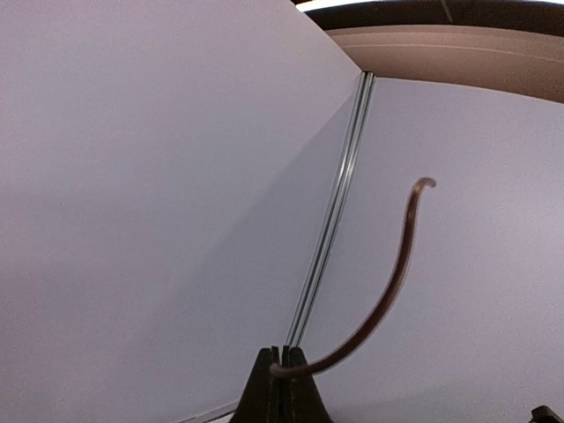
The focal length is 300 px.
**Tell me whether the spot at (129,286) is closer to the camera than the spot at (364,241).
[A] Yes [B] No**
[A]

**Tell me whether the spot at (519,169) is closer to the camera than the spot at (108,284).
[A] Yes [B] No**
[B]

**Tell me whether the spot at (164,91) is closer to the camera than the spot at (247,245).
[A] No [B] Yes**
[B]

**How much distance separates the camera from the spot at (382,396)?
[A] 61.6 centimeters [B] 103.7 centimeters [C] 21.7 centimeters [D] 36.6 centimeters**
[A]

